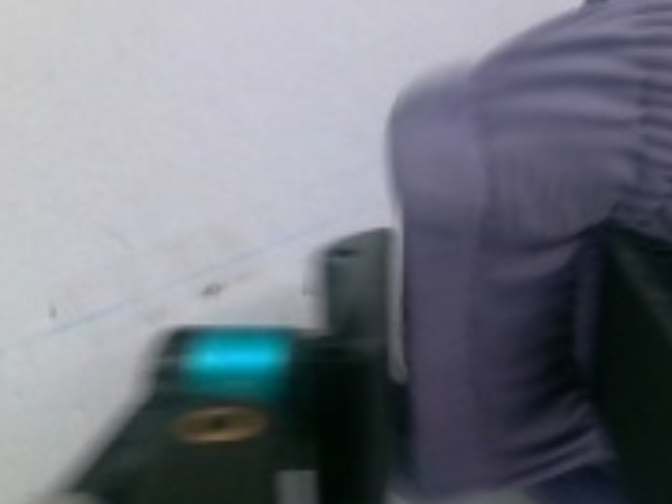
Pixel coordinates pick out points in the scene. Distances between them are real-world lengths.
Input: Say how far pixel <162, 502> is from pixel <487, 356>. Tell me briefly.
Output: ~5.8 centimetres
Input: From the viewpoint of this shot, is pixel <349, 95> under 47 centimetres away? Write 1 for yes and 0 for no.
Output: 1
Input: Need depth of pixel <199, 266> from the camera. Tell me briefly.
Output: About 16.8 centimetres from the camera.
Input: Are the camera and pixel <203, 281> separated by more than 40 centimetres? Write 1 for yes and 0 for no.
Output: 0
Input: What depth would a depth sensor at the camera report for pixel <427, 270>? Answer in a sentence.
Output: I'd say 10.5 centimetres.
